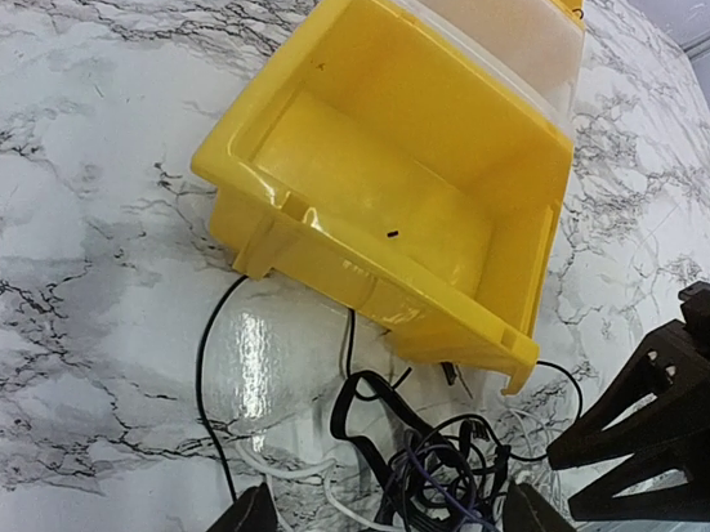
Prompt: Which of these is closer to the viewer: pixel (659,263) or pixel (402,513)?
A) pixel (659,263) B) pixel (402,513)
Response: B

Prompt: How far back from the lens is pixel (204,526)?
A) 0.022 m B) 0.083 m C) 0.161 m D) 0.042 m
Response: C

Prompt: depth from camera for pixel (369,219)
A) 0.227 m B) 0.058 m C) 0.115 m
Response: A

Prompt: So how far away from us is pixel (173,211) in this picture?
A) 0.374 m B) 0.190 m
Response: B

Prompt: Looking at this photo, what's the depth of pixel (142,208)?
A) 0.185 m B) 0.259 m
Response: A

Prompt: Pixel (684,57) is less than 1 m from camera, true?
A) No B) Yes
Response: B

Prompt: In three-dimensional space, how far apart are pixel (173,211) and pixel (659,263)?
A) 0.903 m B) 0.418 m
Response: B

